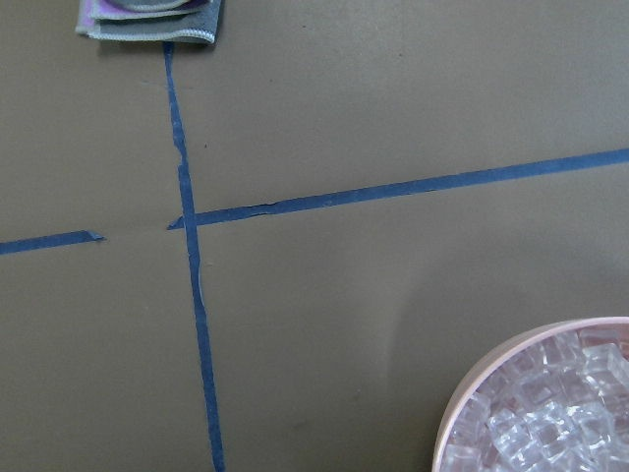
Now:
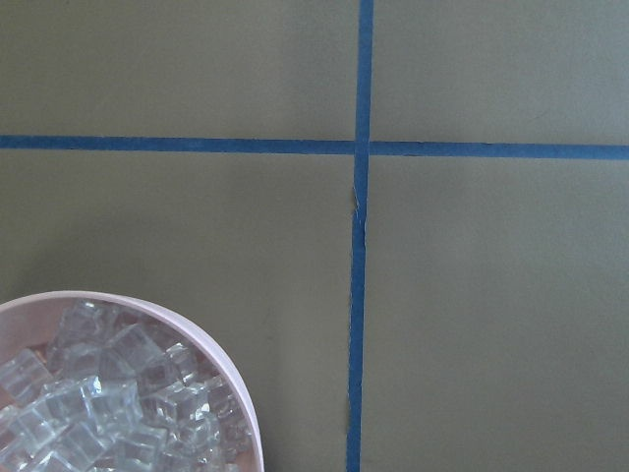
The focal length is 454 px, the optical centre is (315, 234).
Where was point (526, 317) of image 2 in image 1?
out of view
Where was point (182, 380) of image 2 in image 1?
out of view
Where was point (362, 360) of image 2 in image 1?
out of view
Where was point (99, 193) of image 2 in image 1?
[465, 228]
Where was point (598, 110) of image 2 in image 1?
out of view
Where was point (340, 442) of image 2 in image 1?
out of view
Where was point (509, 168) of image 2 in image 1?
out of view
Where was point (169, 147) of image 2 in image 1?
[527, 173]
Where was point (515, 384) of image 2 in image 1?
out of view
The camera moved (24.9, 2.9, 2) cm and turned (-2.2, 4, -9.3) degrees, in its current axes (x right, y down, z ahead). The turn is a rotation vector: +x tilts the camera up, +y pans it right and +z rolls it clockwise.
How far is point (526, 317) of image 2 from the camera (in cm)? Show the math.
In image 1: out of view, so can't triangulate
Estimated depth ≈ 32.6 cm
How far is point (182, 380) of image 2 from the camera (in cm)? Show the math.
In image 1: out of view, so can't triangulate
Estimated depth ≈ 27.1 cm
